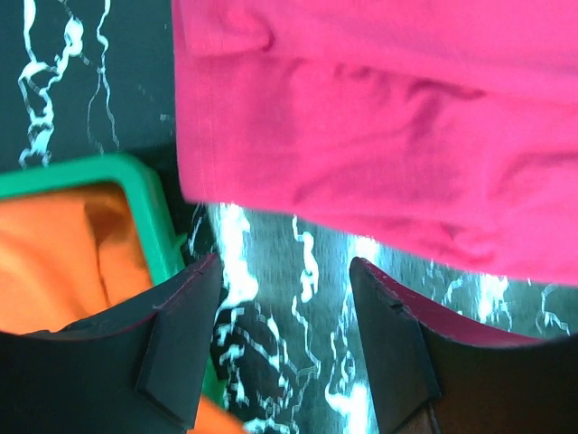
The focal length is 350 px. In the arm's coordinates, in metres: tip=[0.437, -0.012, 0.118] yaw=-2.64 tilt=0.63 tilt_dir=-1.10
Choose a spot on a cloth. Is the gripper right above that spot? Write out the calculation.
Cloth: pixel (410, 124)
Spot straight below the gripper: (284, 212)
Gap right in the picture ≈ 0.080 m
Gap up in the picture ≈ 0.061 m
Picture right, in the arm's axes = (cos(yaw), sin(yaw)) = (cos(-2.64), sin(-2.64)) = (-0.877, -0.481)
Picture up, in the arm's axes = (-sin(yaw), cos(yaw)) = (0.481, -0.877)
Move = gap right × picture right + gap up × picture up = 0.080 × (-0.877, -0.481) + 0.061 × (0.481, -0.877) = (-0.041, -0.092) m
New position = tip + move = (0.437, -0.012) + (-0.041, -0.092) = (0.396, -0.104) m
Distance to move = √((-0.041)² + (-0.092)²) = 0.101 m
Lined up (within 0.02 m)? 0.101 ≥ 0.02, so no
